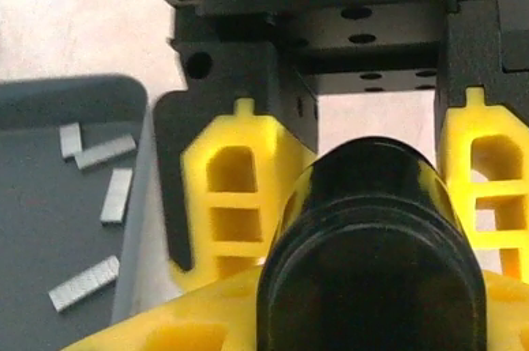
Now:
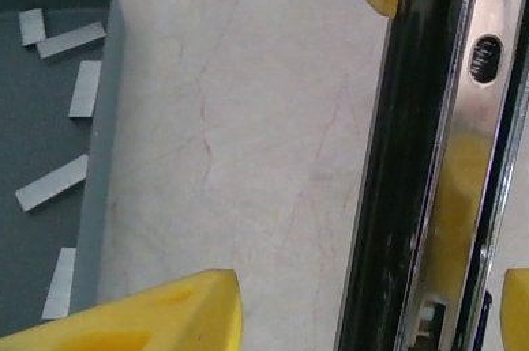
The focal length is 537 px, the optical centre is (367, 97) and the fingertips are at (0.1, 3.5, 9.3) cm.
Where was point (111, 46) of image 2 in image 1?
[142, 157]
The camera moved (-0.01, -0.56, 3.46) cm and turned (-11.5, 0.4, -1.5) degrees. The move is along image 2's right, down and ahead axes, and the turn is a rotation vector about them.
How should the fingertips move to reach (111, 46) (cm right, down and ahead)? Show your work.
Same point in image 1: (142, 157)
Lens distortion: small
With the camera's turn undone = (142, 157) rotated by (11.5, -0.4, 1.5) degrees = (138, 43)
Disparity in x = 138 − 111 = 27 px
Pixels from centre = 138 − 367 = -229 px
Depth = (focal length × move right − pixels from centre × move ahead) ÷ disparity = (537 × (-0.01) − (-229) × 3.46) ÷ 27 = (-5.37 − (-792.34)) ÷ 27 = 786.97 ÷ 27 = 29.1 cm
Right of the camera = (x − centre x) × depth ÷ focal length = (111 − 367) × 29.1 ÷ 537 = -13.9 cm
Down from the camera = (y − centre y) × depth ÷ focal length = (46 − 97) × 29.1 ÷ 537 = -2.8 cm
From the fingertips = (right, down, depth) − fingertips = (-13.9, -2.8, 29.1) − (0.1, 3.5, 9.3) = (-14.0, -6.3, 19.8) cm
Would the fingertips close on that exact spot? no
